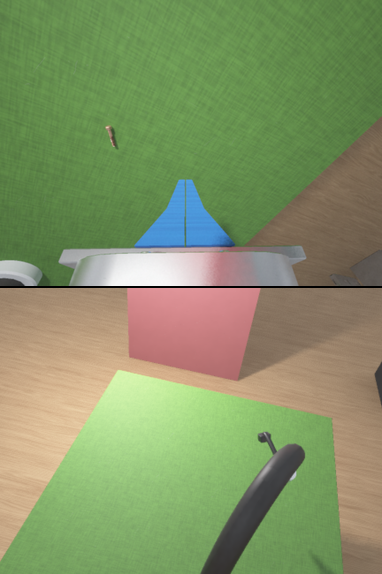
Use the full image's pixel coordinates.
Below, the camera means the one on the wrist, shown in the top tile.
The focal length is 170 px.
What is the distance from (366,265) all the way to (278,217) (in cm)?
150.1

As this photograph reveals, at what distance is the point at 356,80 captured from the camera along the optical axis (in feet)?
0.71

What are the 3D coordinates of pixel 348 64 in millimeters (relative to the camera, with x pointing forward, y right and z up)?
(206, 189, 94)

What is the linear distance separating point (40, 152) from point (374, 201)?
2.10 m

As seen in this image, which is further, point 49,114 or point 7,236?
point 7,236

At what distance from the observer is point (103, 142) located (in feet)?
0.72

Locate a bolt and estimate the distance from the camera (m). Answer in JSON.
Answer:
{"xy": [110, 134], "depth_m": 0.212}

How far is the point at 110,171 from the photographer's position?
0.24 m

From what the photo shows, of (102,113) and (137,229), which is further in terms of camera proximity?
(137,229)

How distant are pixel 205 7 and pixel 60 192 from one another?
30.0 centimetres

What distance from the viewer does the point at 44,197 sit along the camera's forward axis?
0.25m

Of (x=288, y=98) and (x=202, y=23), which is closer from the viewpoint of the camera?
(x=202, y=23)

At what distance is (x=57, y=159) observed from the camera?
0.23 m

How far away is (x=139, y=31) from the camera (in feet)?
0.55

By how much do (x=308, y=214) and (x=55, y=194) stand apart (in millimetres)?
1685

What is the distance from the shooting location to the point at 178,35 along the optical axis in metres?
0.17

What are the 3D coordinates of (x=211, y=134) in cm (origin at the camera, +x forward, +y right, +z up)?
(23.3, 2.8, 1.1)

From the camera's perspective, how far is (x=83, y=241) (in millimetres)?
310
